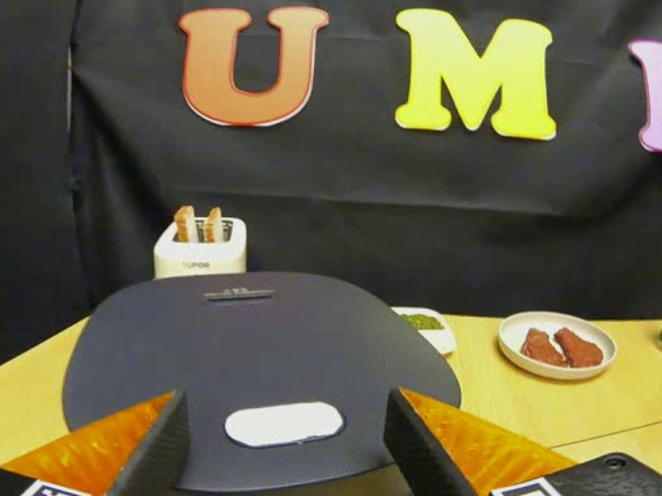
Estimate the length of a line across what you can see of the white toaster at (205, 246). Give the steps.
Actual size ≈ 12.3 cm
Edge pixels: (154, 250), (246, 244)
Apparent size = sqrt((246 - 154)^2 + (250 - 244)^2) = 92 px
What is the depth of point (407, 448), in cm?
11.3
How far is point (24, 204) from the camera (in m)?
0.75
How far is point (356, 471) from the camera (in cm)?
12.3
